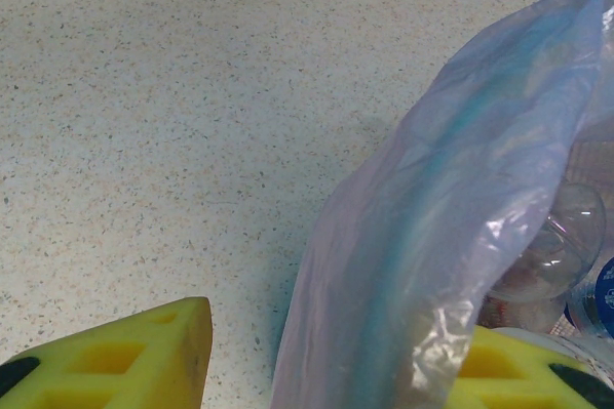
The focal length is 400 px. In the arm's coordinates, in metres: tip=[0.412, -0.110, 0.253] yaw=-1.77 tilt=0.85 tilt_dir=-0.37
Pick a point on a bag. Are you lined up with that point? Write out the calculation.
Bag: at (439, 236)
Going straight down, the gripper lands at: (236, 323)
Error right in the picture ≈ 0.016 m
Error up in the picture ≈ 0.011 m
Picture right, in the arm's axes = (cos(yaw), sin(yaw)) = (cos(-1.77), sin(-1.77)) = (-0.198, -0.980)
Picture up, in the arm's axes = (-sin(yaw), cos(yaw)) = (0.980, -0.198)
Move = error right × picture right + error up × picture up = 0.016 × (-0.198, -0.980) + 0.011 × (0.980, -0.198) = (0.008, -0.018) m
Goal = tip + move = (0.412, -0.110) + (0.008, -0.018) = (0.420, -0.128) m
Distance to move = √(0.008² + (-0.018)²) = 0.01970 m
Lined up (within 0.02 m)? 0.01970 < 0.02, so yes
